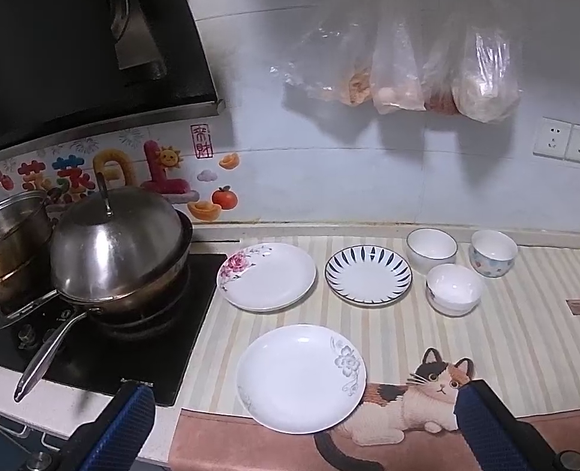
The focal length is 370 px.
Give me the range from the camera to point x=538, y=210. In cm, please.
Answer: 74.8 cm, roughly.
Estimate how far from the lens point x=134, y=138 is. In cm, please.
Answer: Close to 77.5 cm.
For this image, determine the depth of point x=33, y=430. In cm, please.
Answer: Roughly 54.2 cm from the viewpoint.
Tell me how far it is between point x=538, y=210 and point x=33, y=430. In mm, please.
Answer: ~1238 mm
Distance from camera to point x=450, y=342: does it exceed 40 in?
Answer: No.
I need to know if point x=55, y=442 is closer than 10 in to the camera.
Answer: No.
